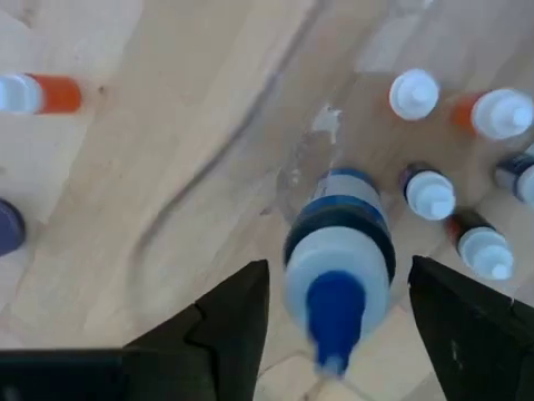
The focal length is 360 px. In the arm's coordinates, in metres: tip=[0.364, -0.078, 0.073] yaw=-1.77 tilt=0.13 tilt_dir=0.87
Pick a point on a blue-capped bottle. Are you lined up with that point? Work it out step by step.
Blue-capped bottle: at (338, 257)
Spot straight below the gripper: (336, 267)
Error right in the picture ≈ 0.000 m
Error up in the picture ≈ 0.004 m
Picture right, in the arm's axes = (cos(yaw), sin(yaw)) = (cos(-1.77), sin(-1.77)) = (-0.198, -0.980)
Picture up, in the arm's axes = (-sin(yaw), cos(yaw)) = (0.980, -0.198)
Move = error right · picture right + error up · picture up = 0.000 · (-0.198, -0.980) + 0.004 · (0.980, -0.198) = (0.004, -0.001) m
Goal = tip + move = (0.364, -0.078) + (0.004, -0.001) = (0.368, -0.079) m
Distance to move = √(0.004² + (-0.001)²) = 0.004 m
Lined up (within 0.02 m)? 0.004 < 0.02, so yes
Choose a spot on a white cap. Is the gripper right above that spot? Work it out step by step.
White cap: at (415, 87)
Spot straight below the gripper: (336, 267)
Error right in the picture ≈ 0.028 m
Error up in the picture ≈ 0.054 m
Picture right, in the arm's axes = (cos(yaw), sin(yaw)) = (cos(-1.77), sin(-1.77)) = (-0.198, -0.980)
Picture up, in the arm's axes = (-sin(yaw), cos(yaw)) = (0.980, -0.198)
Move = error right · picture right + error up · picture up = 0.028 · (-0.198, -0.980) + 0.054 · (0.980, -0.198) = (0.047, -0.038) m
Goal = tip + move = (0.364, -0.078) + (0.047, -0.038) = (0.411, -0.116) m
Distance to move = √(0.047² + (-0.038)²) = 0.060 m
Lined up (within 0.02 m)? 0.060 ≥ 0.02, so no
